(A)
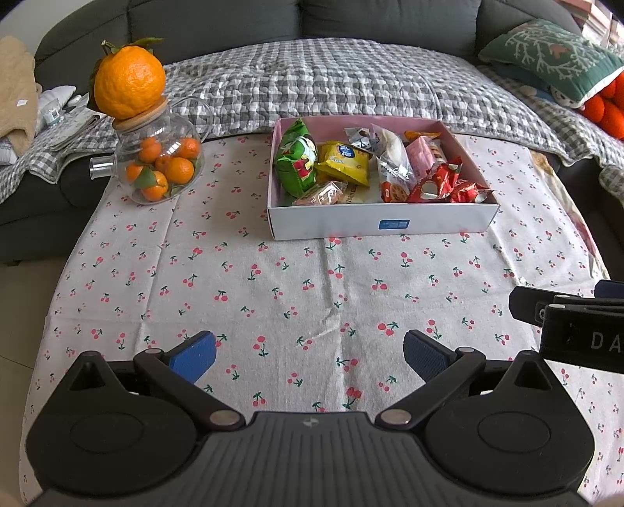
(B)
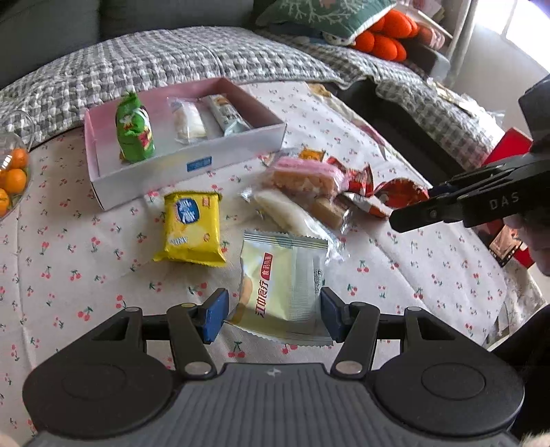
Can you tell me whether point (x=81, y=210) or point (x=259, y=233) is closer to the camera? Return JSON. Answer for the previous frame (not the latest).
{"result": "point (x=259, y=233)"}
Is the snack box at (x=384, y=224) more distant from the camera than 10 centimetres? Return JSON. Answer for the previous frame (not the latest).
{"result": true}
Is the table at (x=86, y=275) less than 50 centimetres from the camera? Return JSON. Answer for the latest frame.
{"result": true}
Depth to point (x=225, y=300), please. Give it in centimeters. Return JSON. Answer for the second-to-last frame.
{"result_cm": 27.2}
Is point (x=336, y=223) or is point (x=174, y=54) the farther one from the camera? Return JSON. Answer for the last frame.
{"result": "point (x=174, y=54)"}
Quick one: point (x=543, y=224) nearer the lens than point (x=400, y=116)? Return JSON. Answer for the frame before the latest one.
{"result": true}
